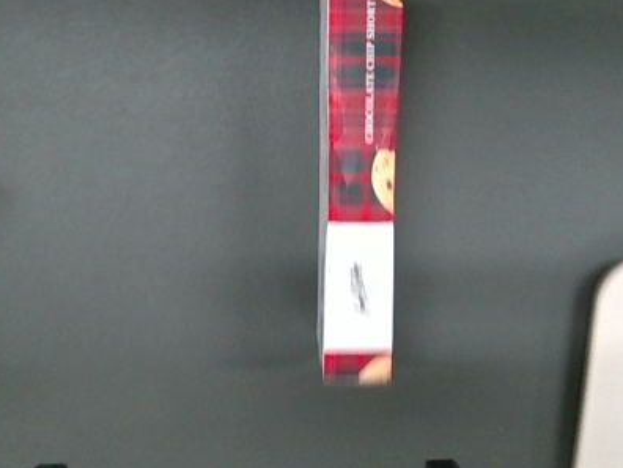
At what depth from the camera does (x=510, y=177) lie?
45.5cm

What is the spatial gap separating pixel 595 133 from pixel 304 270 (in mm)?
235

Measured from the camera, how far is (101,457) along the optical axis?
44.4 centimetres

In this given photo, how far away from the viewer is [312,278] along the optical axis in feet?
1.46

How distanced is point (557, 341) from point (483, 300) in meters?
0.07

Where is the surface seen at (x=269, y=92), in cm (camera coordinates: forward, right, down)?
(43.2, -3.0, -9.9)

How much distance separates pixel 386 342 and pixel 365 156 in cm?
10.3

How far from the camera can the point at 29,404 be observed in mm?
435

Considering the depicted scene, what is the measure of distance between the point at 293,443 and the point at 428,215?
0.20m

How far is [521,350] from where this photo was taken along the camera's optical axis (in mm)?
468

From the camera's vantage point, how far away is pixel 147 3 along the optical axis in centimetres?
41.9

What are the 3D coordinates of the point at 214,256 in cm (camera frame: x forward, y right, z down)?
(43.8, -7.0, 1.6)

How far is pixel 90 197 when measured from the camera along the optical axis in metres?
0.43

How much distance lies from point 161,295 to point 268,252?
3.28 inches

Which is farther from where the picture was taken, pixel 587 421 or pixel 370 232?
pixel 587 421

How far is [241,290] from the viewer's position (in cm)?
44.2

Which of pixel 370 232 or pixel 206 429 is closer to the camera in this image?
pixel 370 232

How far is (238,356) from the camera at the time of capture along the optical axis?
17.59 inches

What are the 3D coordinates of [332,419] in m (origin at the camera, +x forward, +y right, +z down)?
(0.458, 0.016, 0.142)

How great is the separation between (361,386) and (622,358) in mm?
194
